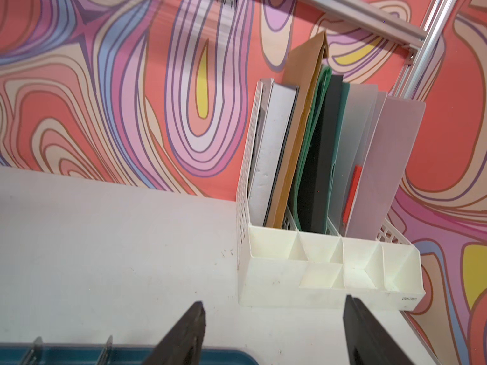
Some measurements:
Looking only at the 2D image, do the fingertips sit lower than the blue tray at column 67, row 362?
no
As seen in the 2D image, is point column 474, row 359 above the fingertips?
no
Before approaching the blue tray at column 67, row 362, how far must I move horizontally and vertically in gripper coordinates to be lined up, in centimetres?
20.6 to the left and 14.8 down
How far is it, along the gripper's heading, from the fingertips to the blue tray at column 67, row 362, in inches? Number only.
2.1
